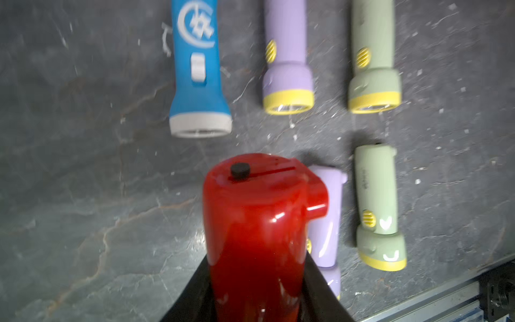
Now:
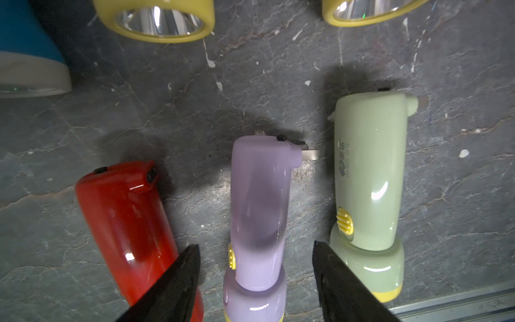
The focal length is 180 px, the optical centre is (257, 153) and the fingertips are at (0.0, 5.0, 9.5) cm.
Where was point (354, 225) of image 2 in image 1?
[375, 219]
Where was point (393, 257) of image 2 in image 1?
[398, 237]
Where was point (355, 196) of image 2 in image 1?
[373, 200]
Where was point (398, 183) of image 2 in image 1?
[394, 192]
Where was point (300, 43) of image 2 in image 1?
[335, 118]
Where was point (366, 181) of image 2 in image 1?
[379, 191]
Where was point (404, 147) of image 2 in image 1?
[393, 172]
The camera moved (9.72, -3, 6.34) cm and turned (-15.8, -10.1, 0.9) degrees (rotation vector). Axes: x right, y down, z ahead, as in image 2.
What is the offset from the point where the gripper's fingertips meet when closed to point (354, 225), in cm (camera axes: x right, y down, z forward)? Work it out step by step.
Same point in image 1: (375, 219)
Lens distortion: small
Without the rotation = (375, 219) rotated by (15.8, 10.1, -0.9) degrees = (418, 170)
Disparity in x = 418 − 354 = 64 px
Pixels from centre = 418 − 257 = 161 px
Depth = (focal length × move right − pixels from centre × move ahead) / disparity = (180 × 9.72 − 161 × 6.34) / 64 = (1749.6 − 1020.74) / 64 = 728.86 / 64 = 11.4 cm
Right of the camera ≈ 6.2 cm
Down from the camera ≈ 4.3 cm
From the fingertips = (right, down, depth) − fingertips = (6.2, 4.3, 11.4) − (0.0, 5.0, 9.5) = (6.2, -0.7, 1.9) cm
Between the fingers? no
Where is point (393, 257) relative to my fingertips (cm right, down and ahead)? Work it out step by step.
Same point in image 1: (398, 237)
Lens distortion: small
Without the rotation = (398, 237) rotated by (15.8, 10.1, -0.9) degrees = (442, 188)
Disparity in y = 188 − 257 = -69 px
Pixels from centre = 188 − 153 = 35 px
Depth = (focal length × move down − pixels from centre × move ahead) / disparity = (180 × (-3) − 35 × 6.34) / (-69) = (-540 − 221.9) / (-69) = -761.9 / (-69) = 11.0 cm
Right of the camera ≈ 8.4 cm
Down from the camera ≈ 6.0 cm
From the fingertips = (right, down, depth) − fingertips = (8.4, 6.0, 11.0) − (0.0, 5.0, 9.5) = (8.4, 1.0, 1.5) cm
Between the fingers? no
